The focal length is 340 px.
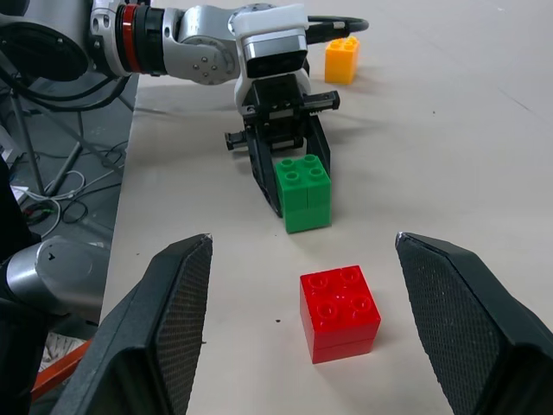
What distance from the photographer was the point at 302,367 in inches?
6.94

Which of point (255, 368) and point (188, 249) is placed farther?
point (255, 368)

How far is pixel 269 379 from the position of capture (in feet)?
0.566

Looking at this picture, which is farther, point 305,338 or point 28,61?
point 28,61

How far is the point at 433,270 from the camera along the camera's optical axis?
0.081 meters

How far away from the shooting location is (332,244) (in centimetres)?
22.7

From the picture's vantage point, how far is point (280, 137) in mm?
283

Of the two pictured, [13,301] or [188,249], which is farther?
[13,301]

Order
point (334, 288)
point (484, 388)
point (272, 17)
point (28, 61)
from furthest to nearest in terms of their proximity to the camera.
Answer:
point (28, 61) > point (272, 17) > point (334, 288) > point (484, 388)

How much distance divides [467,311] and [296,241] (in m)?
0.165

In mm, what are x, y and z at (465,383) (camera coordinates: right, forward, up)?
(39, 68, -36)

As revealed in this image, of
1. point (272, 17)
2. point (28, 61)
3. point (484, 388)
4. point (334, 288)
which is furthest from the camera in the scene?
point (28, 61)

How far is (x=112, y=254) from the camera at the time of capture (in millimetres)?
234

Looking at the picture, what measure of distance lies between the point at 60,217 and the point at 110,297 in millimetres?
1074

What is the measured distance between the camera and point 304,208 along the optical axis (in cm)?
22.2

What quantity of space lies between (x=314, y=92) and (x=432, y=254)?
310 mm

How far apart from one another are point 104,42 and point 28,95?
0.115m

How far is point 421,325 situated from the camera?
0.291ft

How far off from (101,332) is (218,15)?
290mm

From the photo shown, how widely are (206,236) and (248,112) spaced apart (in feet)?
0.599

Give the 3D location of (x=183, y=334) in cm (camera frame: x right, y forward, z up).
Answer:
(-1.9, 7.3, -2.7)

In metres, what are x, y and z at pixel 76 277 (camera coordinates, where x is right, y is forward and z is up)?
(-0.204, 0.351, -0.073)

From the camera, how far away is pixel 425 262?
8.6cm
